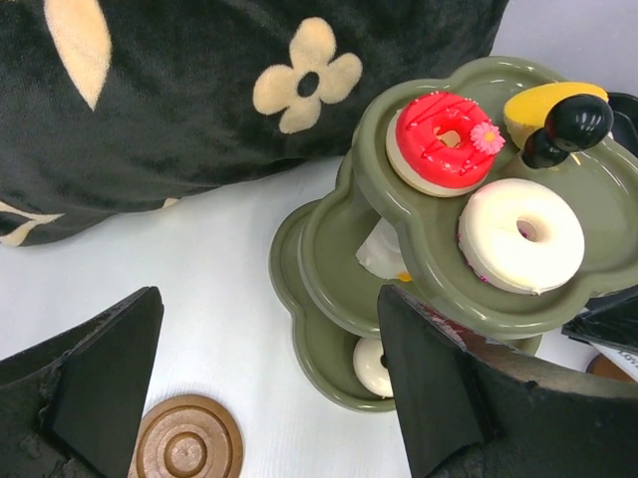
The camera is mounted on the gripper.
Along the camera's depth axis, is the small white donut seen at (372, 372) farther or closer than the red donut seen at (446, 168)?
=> farther
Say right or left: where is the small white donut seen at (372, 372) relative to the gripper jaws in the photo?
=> right
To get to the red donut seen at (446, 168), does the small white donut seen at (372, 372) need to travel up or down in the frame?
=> up
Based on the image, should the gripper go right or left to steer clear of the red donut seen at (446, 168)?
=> left
